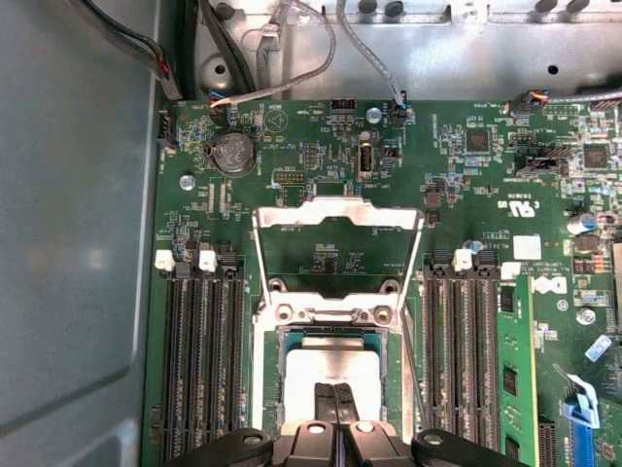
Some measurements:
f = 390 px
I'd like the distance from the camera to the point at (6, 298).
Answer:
10.7 cm.
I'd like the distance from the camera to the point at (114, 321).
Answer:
16.4 cm.
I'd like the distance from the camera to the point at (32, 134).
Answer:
11.6 cm.
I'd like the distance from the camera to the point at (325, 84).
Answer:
21.4 cm.
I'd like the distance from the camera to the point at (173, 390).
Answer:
18.3 cm.
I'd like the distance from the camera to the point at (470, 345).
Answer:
17.8 cm.
